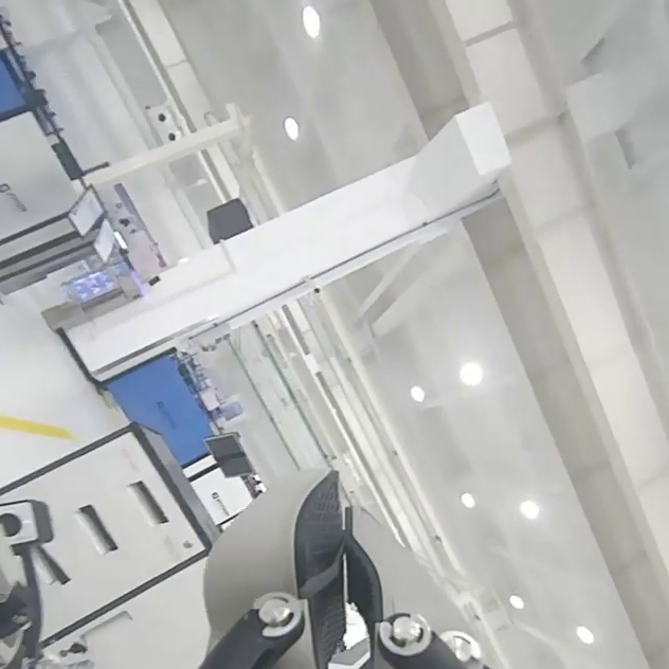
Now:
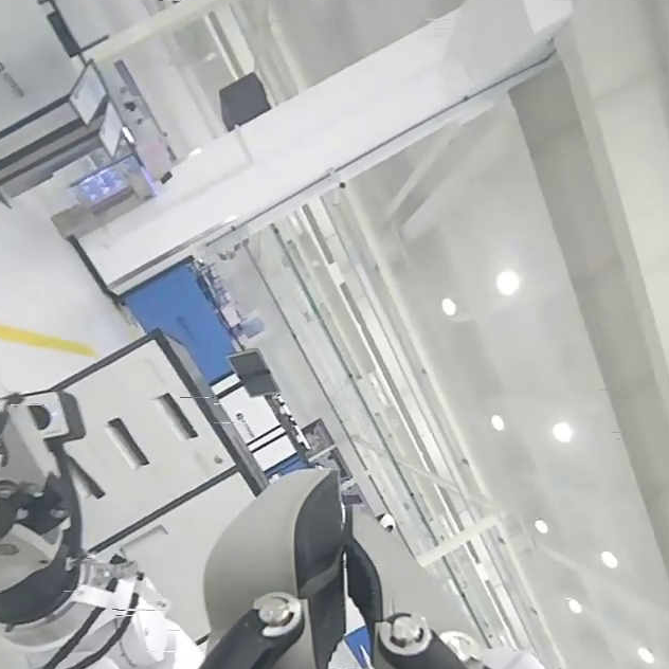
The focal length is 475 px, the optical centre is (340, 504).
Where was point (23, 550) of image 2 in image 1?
out of view
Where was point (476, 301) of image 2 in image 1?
[443, 389]
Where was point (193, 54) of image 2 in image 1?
[185, 180]
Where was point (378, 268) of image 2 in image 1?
[350, 360]
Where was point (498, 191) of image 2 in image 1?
[456, 297]
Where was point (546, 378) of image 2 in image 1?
[511, 461]
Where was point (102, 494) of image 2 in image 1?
[67, 580]
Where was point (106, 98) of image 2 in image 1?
[102, 216]
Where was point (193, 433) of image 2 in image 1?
[163, 519]
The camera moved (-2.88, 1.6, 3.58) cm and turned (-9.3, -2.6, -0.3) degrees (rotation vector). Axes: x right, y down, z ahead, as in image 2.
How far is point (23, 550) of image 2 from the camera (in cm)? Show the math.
Same point in image 1: out of view, so can't triangulate
Estimated depth ≈ 28.1 cm
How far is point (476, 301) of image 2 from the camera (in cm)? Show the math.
Same point in image 1: (443, 389)
Lens distortion: small
Corrected for the turn = (443, 389) rotated by (9.3, 2.6, 0.3) degrees = (473, 302)
Shift in x = 473 − 476 = -3 px, too small to triangulate
Estimated depth ≈ 420.5 cm
